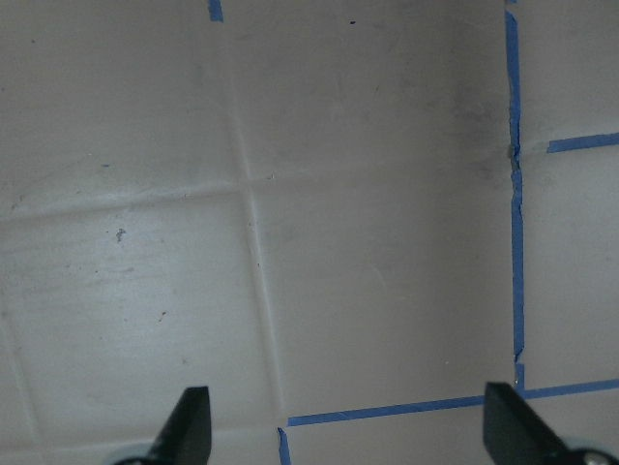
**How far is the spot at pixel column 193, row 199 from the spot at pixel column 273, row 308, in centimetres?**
12.5 centimetres

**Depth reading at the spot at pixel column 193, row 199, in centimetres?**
40.3 centimetres

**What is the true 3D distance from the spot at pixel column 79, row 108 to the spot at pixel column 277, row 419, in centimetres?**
34.5 centimetres

